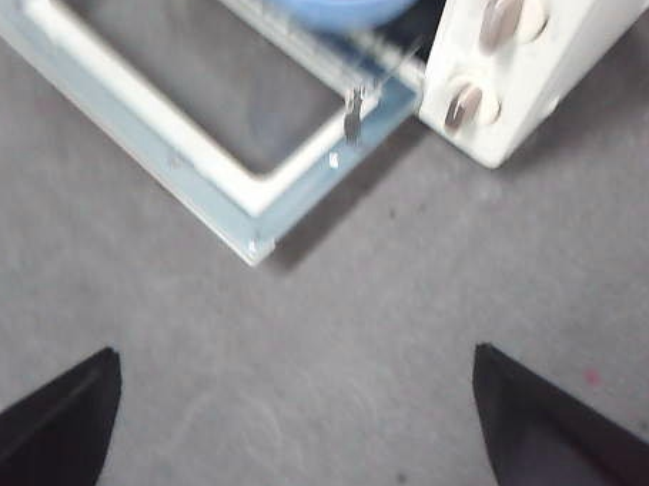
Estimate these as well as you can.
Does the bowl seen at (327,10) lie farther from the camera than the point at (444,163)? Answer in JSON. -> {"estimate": false}
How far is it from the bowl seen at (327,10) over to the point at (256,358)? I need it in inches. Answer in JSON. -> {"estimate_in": 8.3}
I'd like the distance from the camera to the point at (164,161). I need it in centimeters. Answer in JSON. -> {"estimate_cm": 42.4}
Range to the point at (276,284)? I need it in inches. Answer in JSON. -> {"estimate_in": 16.3}
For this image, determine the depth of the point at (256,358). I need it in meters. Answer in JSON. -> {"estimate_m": 0.395}
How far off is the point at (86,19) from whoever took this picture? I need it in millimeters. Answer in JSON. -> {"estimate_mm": 488}
